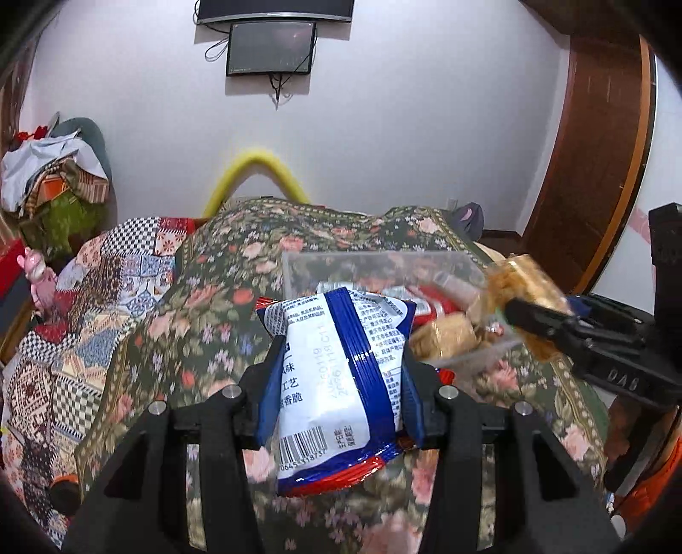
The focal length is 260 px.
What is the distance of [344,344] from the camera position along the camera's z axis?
0.345 ft

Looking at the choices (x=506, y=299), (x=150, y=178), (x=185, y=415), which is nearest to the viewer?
(x=185, y=415)

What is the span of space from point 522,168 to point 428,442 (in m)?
2.238

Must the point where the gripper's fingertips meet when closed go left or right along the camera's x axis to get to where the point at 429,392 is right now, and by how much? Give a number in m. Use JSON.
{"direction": "right", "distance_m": 0.029}

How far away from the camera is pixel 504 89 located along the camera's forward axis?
114.1 centimetres

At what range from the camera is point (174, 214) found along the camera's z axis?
1248mm

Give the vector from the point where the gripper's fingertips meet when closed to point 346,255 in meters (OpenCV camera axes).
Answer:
(0.005, -0.058, 0.168)

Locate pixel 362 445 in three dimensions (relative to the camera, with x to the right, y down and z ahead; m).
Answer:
(0.008, 0.063, 0.083)

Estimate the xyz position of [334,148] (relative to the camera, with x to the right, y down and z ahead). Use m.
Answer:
(-0.039, -0.673, 1.271)

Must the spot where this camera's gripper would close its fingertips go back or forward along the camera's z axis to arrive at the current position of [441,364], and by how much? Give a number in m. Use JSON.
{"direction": "forward", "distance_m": 0.075}

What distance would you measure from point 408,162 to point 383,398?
1.545 meters

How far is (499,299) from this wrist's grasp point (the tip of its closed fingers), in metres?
0.115

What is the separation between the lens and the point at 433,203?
163.3 cm

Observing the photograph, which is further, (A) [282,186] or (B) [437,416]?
(A) [282,186]

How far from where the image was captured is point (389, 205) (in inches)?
61.83

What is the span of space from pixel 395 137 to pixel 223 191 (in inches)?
38.86

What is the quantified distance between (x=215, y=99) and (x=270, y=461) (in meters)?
1.389

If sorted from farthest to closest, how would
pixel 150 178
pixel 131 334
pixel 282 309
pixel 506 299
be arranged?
pixel 150 178 > pixel 131 334 > pixel 506 299 > pixel 282 309

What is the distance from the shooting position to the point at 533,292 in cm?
13.9

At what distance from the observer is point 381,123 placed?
1.227 meters

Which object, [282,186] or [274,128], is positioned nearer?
[274,128]

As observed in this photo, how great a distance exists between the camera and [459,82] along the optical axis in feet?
3.630

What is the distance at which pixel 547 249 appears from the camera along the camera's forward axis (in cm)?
163.0

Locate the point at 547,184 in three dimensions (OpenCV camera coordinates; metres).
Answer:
(1.664, -0.736, 1.533)

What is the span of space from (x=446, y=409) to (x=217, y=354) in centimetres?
25.9

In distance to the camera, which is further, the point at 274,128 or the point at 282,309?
the point at 274,128

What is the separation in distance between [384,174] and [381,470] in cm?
147.4
